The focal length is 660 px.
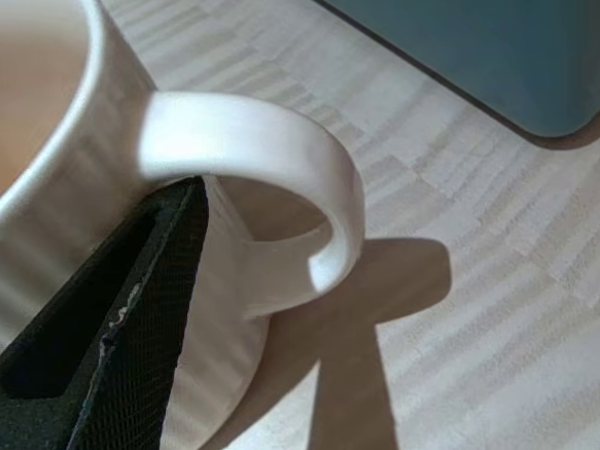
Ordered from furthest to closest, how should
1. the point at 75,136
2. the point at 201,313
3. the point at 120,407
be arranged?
the point at 201,313, the point at 75,136, the point at 120,407

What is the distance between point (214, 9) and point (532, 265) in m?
0.169

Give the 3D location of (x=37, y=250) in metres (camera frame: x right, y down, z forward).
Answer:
(-0.037, 0.004, 0.104)

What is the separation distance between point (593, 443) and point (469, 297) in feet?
0.157

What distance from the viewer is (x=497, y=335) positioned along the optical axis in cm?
16.3

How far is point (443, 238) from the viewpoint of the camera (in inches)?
7.15

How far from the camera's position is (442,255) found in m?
0.179

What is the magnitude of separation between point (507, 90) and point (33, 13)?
11.8 centimetres

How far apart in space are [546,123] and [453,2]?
0.043 meters

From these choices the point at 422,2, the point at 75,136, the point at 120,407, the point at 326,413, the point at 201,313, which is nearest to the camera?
the point at 120,407

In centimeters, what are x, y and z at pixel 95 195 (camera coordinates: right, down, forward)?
(-3.1, -0.5, 10.9)

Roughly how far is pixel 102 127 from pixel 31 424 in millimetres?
50

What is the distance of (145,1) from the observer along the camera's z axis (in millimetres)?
286

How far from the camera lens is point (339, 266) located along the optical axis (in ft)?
0.442

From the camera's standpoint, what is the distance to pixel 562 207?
17.5 cm

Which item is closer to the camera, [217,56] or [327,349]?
[327,349]

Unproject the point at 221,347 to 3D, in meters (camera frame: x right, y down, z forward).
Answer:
(-0.016, 0.027, 0.148)

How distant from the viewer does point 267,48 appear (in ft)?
0.815

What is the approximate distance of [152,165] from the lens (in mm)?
115

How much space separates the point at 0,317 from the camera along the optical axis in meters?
0.105

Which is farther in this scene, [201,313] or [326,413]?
[326,413]

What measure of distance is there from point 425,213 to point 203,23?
132 mm

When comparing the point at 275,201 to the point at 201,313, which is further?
the point at 275,201
